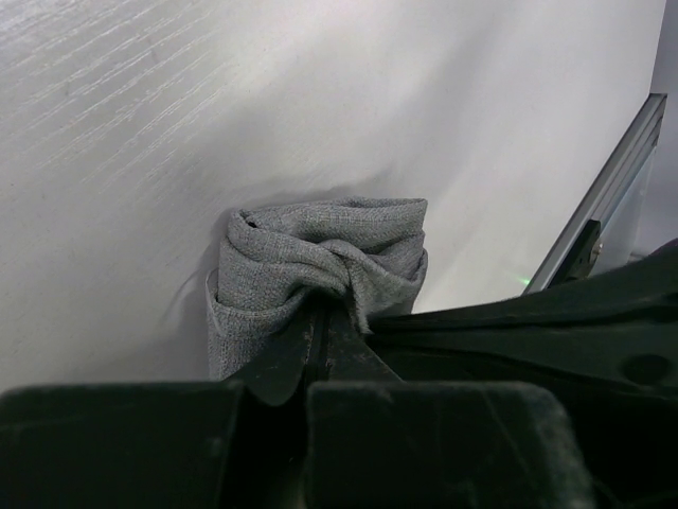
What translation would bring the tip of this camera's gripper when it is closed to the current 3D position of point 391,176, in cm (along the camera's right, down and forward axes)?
(2.6, -5.1, 2.2)

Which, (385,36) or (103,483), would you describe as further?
(385,36)

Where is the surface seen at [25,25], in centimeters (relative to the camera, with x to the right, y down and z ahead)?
(-6.0, -4.4, 7.8)

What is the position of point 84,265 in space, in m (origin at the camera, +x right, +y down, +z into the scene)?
(-0.061, 0.001, 0.098)

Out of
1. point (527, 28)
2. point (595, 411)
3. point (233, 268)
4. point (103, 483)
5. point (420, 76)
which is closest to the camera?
point (103, 483)

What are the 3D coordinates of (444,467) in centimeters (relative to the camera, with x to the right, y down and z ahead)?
(0.7, 1.5, 2.9)

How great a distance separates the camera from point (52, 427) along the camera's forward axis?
3.1 cm

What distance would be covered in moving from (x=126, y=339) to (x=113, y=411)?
0.09 m

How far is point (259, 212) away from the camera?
123 mm

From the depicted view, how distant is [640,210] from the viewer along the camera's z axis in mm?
585

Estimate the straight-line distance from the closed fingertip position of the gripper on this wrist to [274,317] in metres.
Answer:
0.03

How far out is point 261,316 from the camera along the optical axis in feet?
0.38

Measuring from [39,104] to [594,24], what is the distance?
33.2 cm

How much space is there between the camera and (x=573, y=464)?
3.0cm

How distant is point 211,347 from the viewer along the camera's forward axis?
12.7 centimetres

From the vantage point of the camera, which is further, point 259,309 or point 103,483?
point 259,309

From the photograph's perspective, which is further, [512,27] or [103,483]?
[512,27]

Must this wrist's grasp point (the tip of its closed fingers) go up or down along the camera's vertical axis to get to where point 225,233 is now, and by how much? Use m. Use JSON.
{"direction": "up", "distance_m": 0.024}

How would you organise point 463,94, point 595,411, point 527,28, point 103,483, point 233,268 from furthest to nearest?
point 527,28, point 463,94, point 233,268, point 595,411, point 103,483

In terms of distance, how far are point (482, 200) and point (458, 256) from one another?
35 mm

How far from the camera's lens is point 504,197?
10.20 inches

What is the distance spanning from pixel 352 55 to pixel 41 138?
0.308 feet

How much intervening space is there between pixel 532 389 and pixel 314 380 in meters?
0.05

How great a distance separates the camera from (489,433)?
0.03 m

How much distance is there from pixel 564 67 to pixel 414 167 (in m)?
0.16

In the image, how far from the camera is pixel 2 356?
9.1 centimetres

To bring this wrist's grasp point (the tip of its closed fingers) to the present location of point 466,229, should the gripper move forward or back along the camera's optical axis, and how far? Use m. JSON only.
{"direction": "forward", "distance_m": 0.086}
